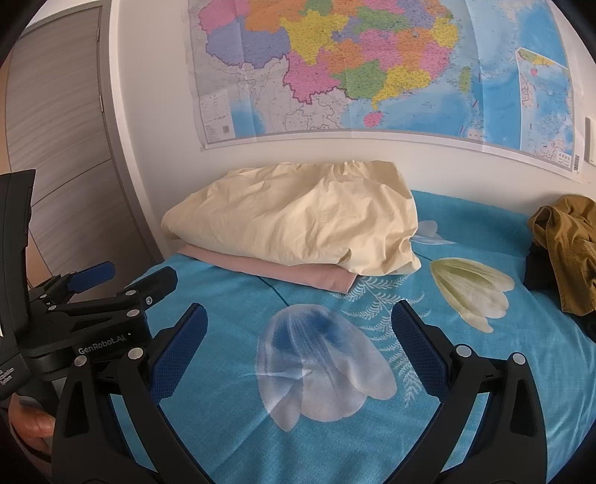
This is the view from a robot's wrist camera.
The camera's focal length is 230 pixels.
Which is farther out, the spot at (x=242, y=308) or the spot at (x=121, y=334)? the spot at (x=242, y=308)
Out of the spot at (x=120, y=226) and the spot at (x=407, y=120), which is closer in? the spot at (x=407, y=120)
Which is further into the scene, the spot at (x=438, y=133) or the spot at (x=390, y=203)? the spot at (x=438, y=133)
